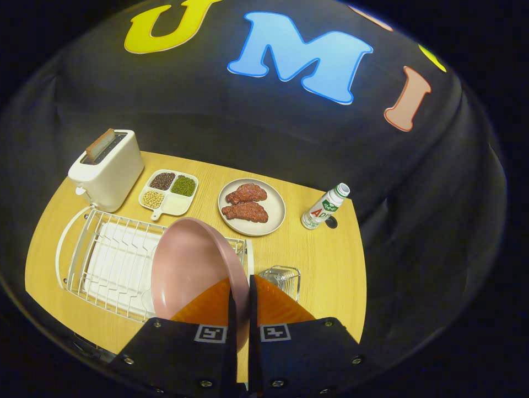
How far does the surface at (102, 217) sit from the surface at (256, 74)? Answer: 61 centimetres
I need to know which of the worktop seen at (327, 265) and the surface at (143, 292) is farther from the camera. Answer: The worktop seen at (327, 265)
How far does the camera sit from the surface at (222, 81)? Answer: 40 centimetres
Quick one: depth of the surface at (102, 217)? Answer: 33 centimetres
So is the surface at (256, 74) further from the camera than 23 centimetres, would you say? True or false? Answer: True
